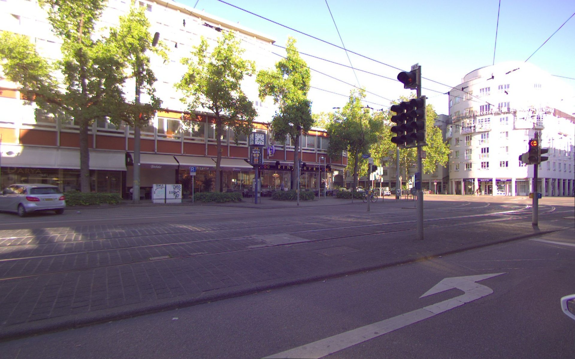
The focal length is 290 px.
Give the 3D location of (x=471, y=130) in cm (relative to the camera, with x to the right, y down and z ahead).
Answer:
(3758, -1018, 6089)

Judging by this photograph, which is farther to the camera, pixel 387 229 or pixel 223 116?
pixel 223 116

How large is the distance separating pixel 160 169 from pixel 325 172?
2066 centimetres

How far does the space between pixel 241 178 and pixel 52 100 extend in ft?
66.1

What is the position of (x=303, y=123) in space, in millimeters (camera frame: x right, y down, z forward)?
(1369, -5370, 28384)

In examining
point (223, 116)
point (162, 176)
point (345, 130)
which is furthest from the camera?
point (345, 130)

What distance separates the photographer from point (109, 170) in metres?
26.4

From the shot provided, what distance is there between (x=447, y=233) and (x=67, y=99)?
22564mm

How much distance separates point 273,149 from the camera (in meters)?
32.7

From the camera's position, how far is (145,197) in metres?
25.5

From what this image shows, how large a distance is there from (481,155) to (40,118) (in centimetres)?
6929

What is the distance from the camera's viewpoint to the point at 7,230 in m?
8.40

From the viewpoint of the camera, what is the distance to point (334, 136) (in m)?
32.6

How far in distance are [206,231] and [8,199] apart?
1333 centimetres

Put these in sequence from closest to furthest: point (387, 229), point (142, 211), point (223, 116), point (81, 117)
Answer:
point (387, 229)
point (142, 211)
point (81, 117)
point (223, 116)

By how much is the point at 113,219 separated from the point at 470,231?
43.2 ft

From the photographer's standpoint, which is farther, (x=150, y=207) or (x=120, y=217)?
(x=150, y=207)

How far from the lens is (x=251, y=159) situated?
22864mm

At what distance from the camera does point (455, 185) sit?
73381 millimetres

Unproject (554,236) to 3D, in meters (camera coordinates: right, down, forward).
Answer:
(7.55, 1.50, 8.42)

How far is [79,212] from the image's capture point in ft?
51.0

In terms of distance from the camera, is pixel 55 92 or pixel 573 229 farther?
pixel 55 92

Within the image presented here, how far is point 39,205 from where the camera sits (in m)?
14.5
